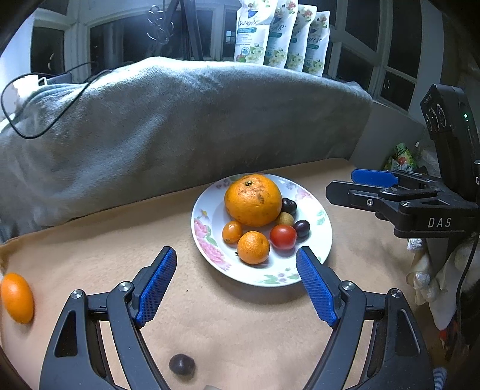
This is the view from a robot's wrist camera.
Judging by the image, how wide do you think the red tomato at <282, 236> is, in cm? Number only.
=> 3.2
